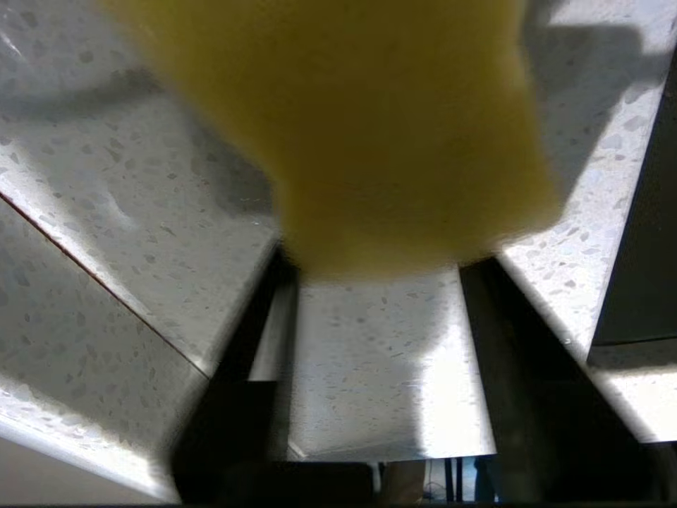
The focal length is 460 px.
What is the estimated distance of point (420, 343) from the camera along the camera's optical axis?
0.171 m

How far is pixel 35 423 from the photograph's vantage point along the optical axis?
4.83 inches

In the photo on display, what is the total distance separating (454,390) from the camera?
0.203 meters

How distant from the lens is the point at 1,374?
0.108 meters

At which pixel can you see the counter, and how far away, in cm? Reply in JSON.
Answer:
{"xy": [69, 211], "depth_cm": 12.0}

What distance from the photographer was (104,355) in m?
0.140

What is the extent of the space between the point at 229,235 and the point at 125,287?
45mm

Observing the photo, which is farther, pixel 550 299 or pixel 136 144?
pixel 550 299

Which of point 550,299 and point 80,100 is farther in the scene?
point 550,299

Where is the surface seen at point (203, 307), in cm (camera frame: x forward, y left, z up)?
(15.3, 4.5, -1.8)

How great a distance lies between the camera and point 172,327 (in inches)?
6.45

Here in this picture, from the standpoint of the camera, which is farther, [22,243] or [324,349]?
[324,349]

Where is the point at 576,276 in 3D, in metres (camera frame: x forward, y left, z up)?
(0.138, -0.073, -0.007)

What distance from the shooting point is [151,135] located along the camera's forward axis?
0.333ft

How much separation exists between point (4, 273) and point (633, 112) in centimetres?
15.0

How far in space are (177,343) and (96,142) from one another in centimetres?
9.0

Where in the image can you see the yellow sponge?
[357,127]

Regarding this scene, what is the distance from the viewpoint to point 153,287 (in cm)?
14.5

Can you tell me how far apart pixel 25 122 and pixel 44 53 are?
0.74 inches
